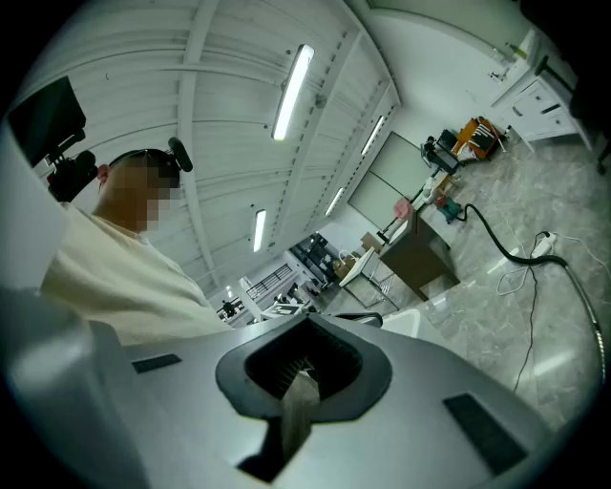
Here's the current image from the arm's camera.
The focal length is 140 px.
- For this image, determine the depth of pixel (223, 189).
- about 6.3 feet
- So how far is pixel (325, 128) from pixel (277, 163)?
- about 4.2 feet
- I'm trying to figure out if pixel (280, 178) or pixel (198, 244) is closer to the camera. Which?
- pixel (198, 244)
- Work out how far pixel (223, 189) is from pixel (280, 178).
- about 3.7 feet
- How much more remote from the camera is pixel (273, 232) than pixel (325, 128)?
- about 4.9 feet
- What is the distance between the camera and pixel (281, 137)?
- about 5.1 feet
